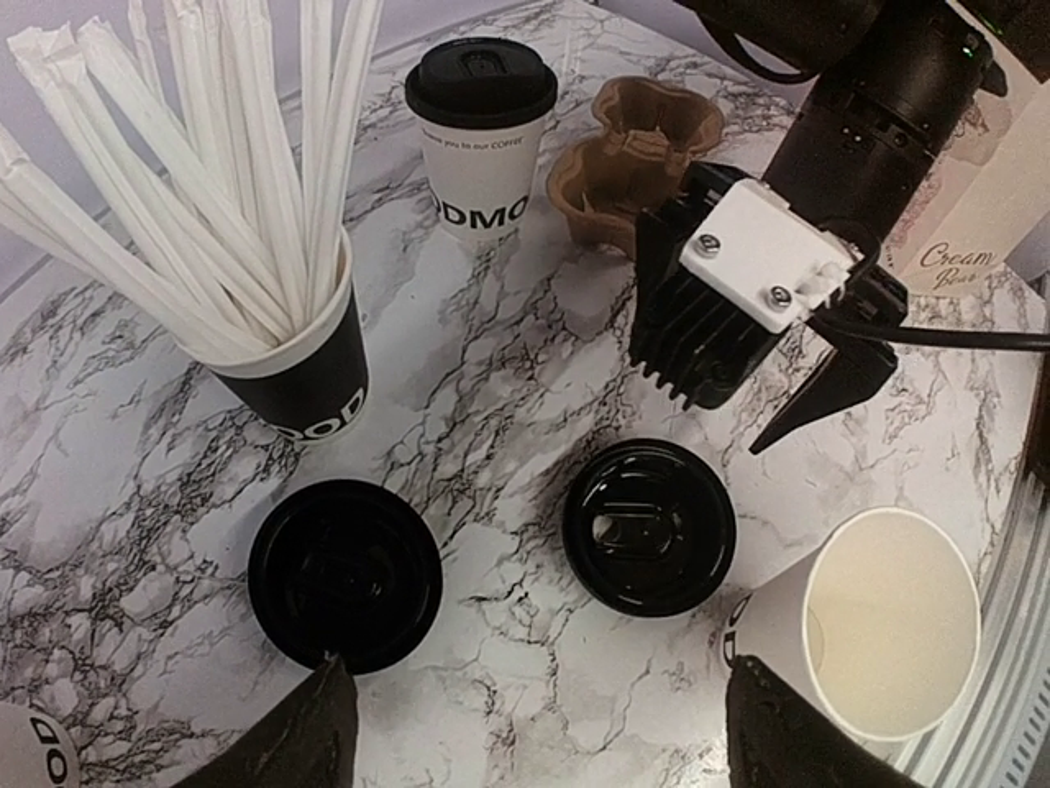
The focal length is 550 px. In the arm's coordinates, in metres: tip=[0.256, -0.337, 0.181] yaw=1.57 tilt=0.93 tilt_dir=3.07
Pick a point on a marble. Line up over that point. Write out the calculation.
Marble: pixel (140, 480)
Where the gripper would land: (510, 685)
Error right in the picture ~ -0.224 m
Error up in the picture ~ 0.094 m
Picture right, in the arm's axes = (cos(yaw), sin(yaw)) = (cos(1.57), sin(1.57)) = (0.001, 1.000)
Picture up, in the arm's axes = (-sin(yaw), cos(yaw)) = (-1.000, 0.001)
Move = error right * picture right + error up * picture up = -0.224 * (0.001, 1.000) + 0.094 * (-1.000, 0.001) = (-0.094, -0.224) m
New position = tip + move = (0.256, -0.337) + (-0.094, -0.224) = (0.162, -0.561) m
Length of the move = sqrt((-0.094)**2 + (-0.224)**2) = 0.243 m
Lined up to begin with (within 0.02 m)? 0.243 >= 0.02, so no
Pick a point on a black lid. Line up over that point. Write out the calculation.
Black lid: pixel (471, 82)
Where the gripper would land: (510, 685)
Error right in the picture ~ -0.029 m
Error up in the picture ~ 0.281 m
Picture right, in the arm's axes = (cos(yaw), sin(yaw)) = (cos(1.57), sin(1.57)) = (0.001, 1.000)
Picture up, in the arm's axes = (-sin(yaw), cos(yaw)) = (-1.000, 0.001)
Move = error right * picture right + error up * picture up = -0.029 * (0.001, 1.000) + 0.281 * (-1.000, 0.001) = (-0.281, -0.029) m
New position = tip + move = (0.256, -0.337) + (-0.281, -0.029) = (-0.025, -0.366) m
Length of the move = sqrt((-0.281)**2 + (-0.029)**2) = 0.282 m
Lined up to begin with (within 0.02 m)? 0.282 >= 0.02, so no
